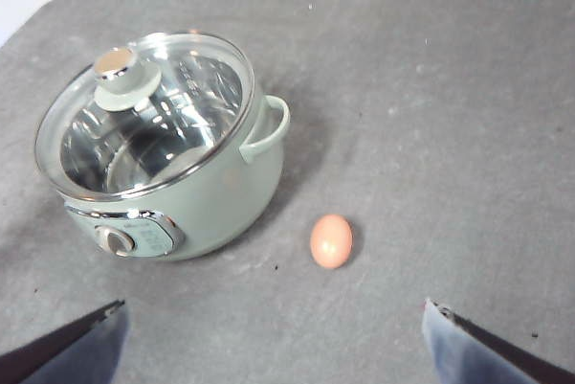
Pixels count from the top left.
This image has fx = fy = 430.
Question: A crop window starts centred on the image; to move it farther from the lid, should it slide right or left?
Answer: right

Question: A list of the two items meant to run from left to right was accidentally written right to left. Which item heads that mistaken list, the lid or the egg located at 332,235?
Answer: the egg

Question: If you index the photo as a matrix with rows counted from the top, does the lid sit in an earlier row than the egg located at 332,235?
Answer: yes

